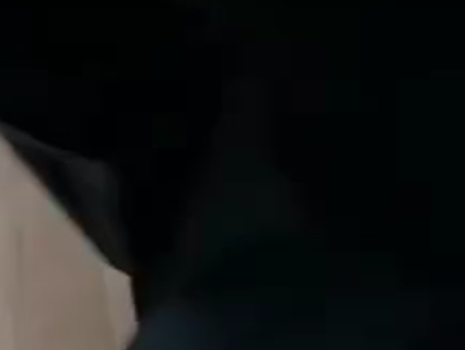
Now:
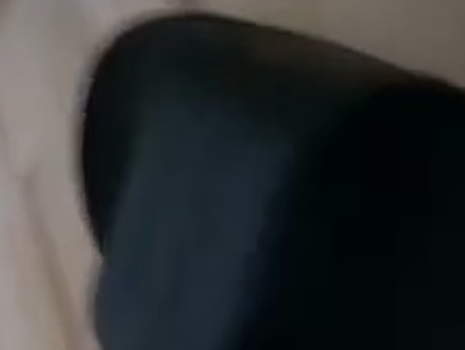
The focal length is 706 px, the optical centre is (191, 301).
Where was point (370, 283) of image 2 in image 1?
out of view
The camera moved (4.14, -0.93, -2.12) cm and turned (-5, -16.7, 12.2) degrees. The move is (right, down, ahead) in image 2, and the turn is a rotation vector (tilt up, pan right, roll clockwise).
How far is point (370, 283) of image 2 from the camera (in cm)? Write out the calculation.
In image 1: out of view, so can't triangulate
Depth ≈ 14.7 cm
